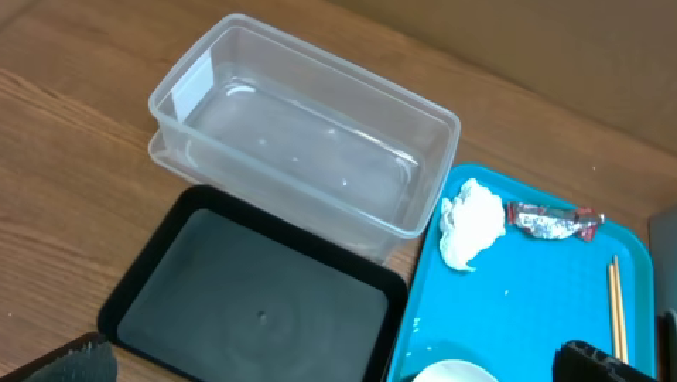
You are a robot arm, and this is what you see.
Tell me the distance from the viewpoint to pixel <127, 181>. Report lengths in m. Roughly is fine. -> 0.53 m
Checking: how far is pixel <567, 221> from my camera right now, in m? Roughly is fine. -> 0.61 m
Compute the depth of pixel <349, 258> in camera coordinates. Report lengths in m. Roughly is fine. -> 0.52 m
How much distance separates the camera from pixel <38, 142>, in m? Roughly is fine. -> 0.53 m
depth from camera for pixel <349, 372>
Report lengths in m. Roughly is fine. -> 0.47 m
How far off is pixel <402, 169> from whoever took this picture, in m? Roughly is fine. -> 0.62 m
